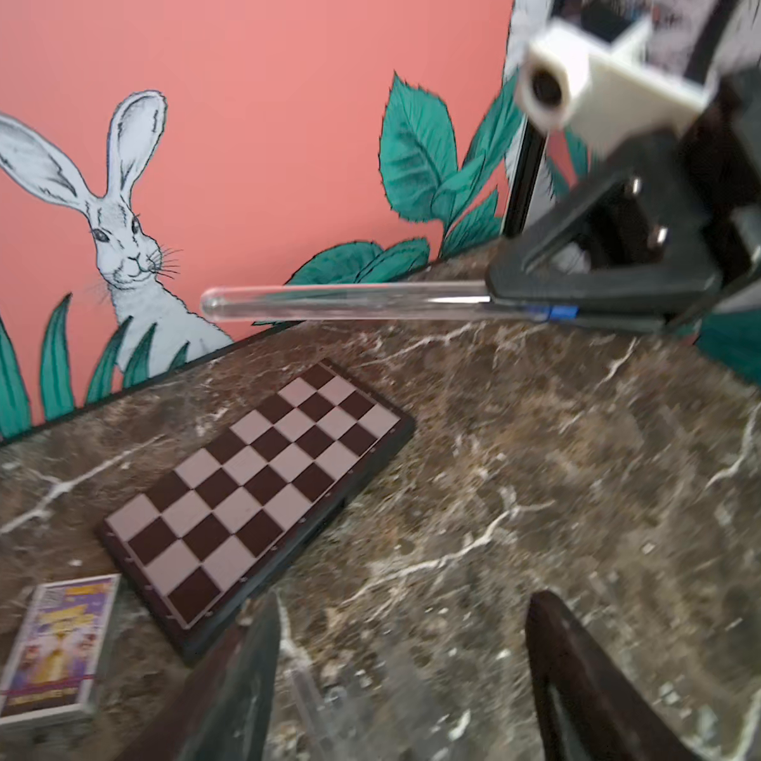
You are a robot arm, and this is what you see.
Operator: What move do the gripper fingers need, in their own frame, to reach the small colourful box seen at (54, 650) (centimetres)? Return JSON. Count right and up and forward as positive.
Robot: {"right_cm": -25.3, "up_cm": -22.8, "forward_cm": 13.1}
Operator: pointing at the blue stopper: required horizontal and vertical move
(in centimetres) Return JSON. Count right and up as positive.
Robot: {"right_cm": 6.9, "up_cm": 2.7}
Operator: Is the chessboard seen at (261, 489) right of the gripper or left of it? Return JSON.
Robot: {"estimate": "left"}
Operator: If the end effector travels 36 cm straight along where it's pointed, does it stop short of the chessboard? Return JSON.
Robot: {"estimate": false}
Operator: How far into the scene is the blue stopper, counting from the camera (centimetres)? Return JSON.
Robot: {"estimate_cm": 17.9}
